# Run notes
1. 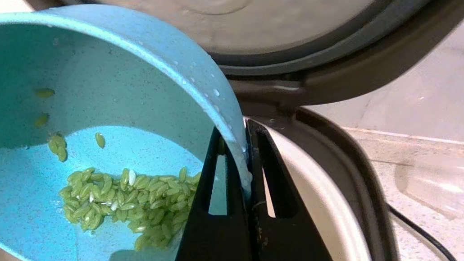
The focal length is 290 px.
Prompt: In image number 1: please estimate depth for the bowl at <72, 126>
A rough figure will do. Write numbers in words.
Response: fifteen centimetres

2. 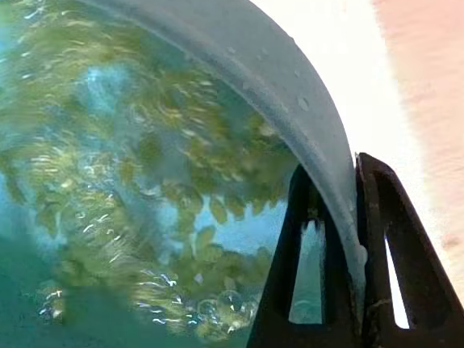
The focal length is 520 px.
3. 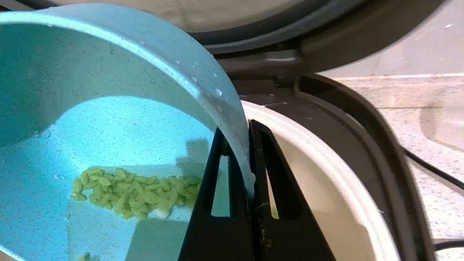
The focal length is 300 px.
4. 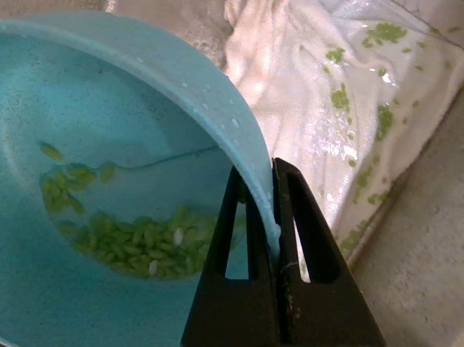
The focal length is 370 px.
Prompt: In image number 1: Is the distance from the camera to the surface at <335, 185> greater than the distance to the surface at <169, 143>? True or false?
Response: true

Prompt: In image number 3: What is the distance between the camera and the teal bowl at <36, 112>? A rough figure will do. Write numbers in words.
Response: fourteen centimetres

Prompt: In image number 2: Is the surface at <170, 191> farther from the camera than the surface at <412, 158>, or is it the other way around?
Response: the surface at <412, 158>

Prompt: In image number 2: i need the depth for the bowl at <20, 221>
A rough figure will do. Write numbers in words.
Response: sixteen centimetres

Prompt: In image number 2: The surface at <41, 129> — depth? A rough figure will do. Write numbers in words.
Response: fifteen centimetres

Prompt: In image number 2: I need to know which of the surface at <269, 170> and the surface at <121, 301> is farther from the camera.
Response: the surface at <121, 301>

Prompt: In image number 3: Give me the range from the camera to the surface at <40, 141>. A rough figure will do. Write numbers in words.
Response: fifteen centimetres

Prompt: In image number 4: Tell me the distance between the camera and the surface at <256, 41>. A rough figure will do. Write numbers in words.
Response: thirty-nine centimetres

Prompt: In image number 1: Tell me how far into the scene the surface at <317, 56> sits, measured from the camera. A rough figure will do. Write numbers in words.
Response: eighteen centimetres

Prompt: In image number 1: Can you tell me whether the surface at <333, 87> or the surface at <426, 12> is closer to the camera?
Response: the surface at <426, 12>

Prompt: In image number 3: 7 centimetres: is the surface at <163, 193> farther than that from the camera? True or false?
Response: true

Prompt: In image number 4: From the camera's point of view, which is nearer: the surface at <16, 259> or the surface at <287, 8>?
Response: the surface at <16, 259>

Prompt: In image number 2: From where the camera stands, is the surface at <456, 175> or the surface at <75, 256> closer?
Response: the surface at <75, 256>

